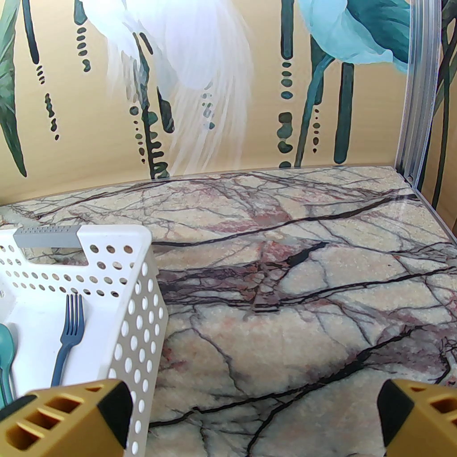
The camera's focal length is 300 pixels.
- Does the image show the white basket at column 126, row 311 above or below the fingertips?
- Above.
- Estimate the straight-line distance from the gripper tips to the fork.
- 20.2 centimetres.
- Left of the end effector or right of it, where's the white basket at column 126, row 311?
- Left.
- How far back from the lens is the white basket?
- 14.2 centimetres.
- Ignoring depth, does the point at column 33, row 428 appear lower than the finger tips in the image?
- Yes.
